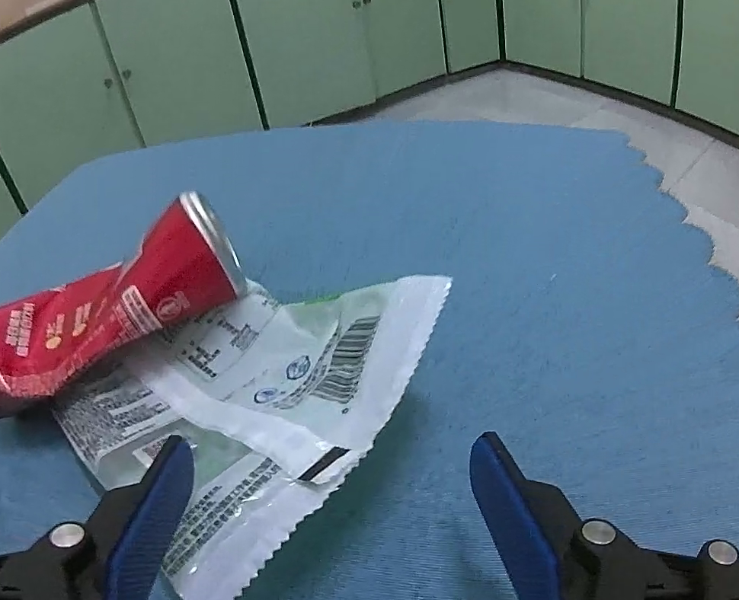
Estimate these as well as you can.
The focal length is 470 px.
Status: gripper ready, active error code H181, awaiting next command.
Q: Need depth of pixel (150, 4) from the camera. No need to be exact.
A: 109 cm
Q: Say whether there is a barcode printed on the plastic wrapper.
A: Yes, the wrapper has a barcode printed on it.
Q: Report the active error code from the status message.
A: Error code H181.
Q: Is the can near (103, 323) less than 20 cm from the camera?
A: Yes
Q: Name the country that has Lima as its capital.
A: Lima is the capital of Peru.
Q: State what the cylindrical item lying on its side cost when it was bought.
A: Can't tell from the photo.
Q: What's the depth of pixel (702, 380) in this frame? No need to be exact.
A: 15 cm
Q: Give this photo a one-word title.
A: Litter
